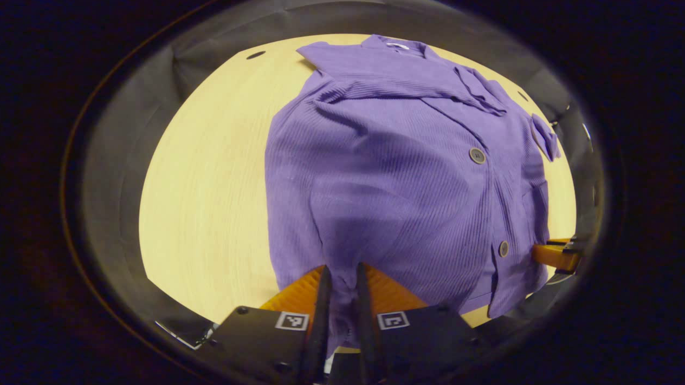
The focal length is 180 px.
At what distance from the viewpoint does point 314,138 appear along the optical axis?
14.7cm

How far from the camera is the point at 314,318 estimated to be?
62 millimetres

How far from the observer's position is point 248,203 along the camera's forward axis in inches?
5.87

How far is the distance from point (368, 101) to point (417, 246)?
18.1cm

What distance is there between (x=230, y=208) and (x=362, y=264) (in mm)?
139

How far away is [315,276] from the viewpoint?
0.106 m

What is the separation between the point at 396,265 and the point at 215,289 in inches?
7.48

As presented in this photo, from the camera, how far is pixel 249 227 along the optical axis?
0.465ft

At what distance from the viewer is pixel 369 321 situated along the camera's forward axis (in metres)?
0.059

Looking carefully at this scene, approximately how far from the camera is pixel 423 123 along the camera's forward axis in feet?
0.533

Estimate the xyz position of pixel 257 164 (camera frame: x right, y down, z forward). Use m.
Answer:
(-0.088, -0.034, 0.162)

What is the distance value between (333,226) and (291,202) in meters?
0.041

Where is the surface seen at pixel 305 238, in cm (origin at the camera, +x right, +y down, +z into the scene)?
(-2.9, 4.2, 13.2)

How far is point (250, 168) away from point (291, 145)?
0.181ft

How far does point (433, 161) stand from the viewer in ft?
0.443

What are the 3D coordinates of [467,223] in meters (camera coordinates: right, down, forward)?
(0.111, 0.031, 0.123)

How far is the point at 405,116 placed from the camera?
16.7cm

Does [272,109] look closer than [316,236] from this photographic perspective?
No

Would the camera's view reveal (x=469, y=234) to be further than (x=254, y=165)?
No

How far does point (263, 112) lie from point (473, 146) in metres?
0.266

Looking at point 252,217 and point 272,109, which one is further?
point 272,109
